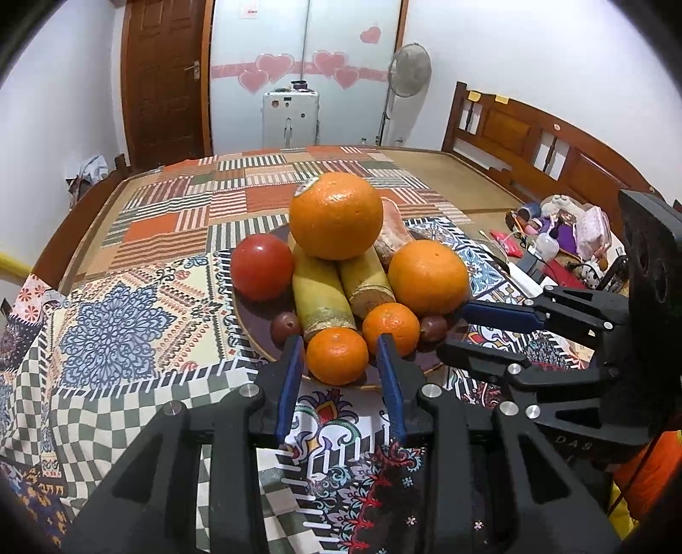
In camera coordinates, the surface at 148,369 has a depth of 15 cm.
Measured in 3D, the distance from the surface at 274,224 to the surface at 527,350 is 60 cm.
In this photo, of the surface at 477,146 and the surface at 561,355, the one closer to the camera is the surface at 561,355.
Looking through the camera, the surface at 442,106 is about 144 cm away.
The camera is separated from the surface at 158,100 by 156 cm.
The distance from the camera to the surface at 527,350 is 19 cm.
